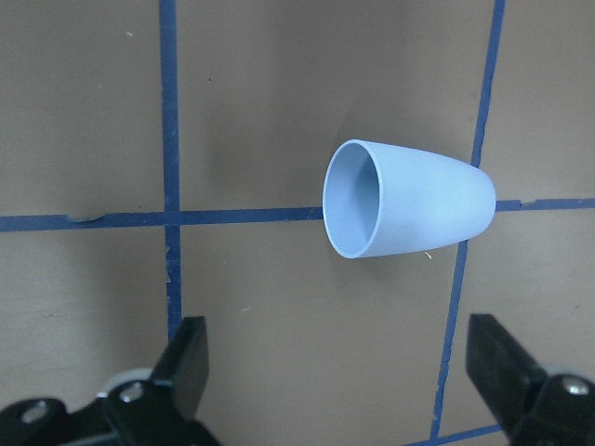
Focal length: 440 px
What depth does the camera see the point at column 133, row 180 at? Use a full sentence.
Measured from the camera, the point at column 133, row 180 is 11.0 inches away.

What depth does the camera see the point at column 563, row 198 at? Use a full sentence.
Measured from the camera, the point at column 563, row 198 is 15.5 inches away.

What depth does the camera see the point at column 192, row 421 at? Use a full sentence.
Measured from the camera, the point at column 192, row 421 is 3.3 inches away.

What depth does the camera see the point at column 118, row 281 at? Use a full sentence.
Measured from the camera, the point at column 118, row 281 is 11.5 inches away.

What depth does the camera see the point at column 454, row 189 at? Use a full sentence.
Measured from the camera, the point at column 454, row 189 is 11.0 inches away.

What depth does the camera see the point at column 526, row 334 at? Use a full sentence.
Measured from the camera, the point at column 526, row 334 is 16.8 inches away.

